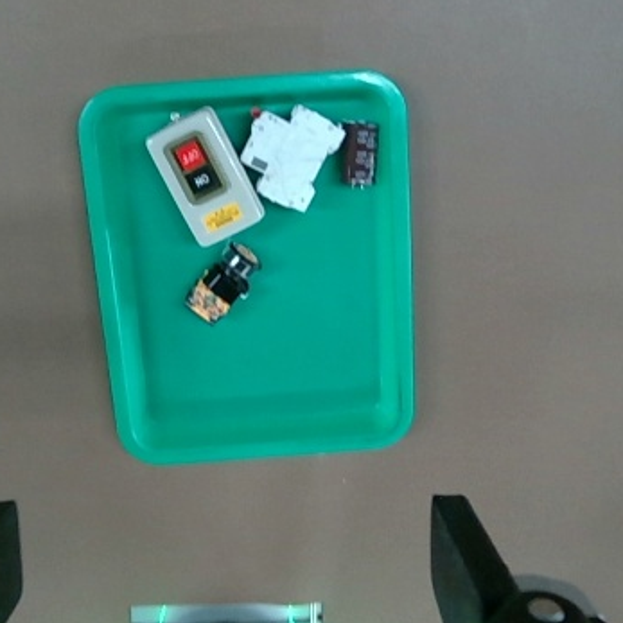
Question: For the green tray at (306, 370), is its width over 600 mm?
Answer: no

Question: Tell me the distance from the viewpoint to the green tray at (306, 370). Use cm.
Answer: 63.8

